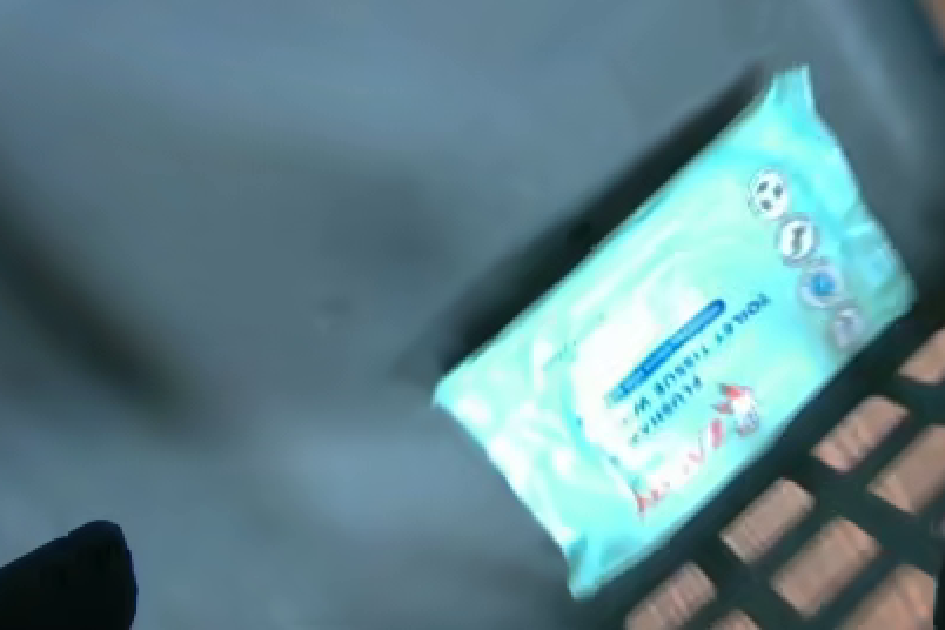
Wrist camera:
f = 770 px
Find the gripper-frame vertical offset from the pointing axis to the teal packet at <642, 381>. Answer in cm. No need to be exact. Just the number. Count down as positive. 4
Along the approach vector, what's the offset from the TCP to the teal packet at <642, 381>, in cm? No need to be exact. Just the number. 10
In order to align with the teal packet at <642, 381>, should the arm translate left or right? right
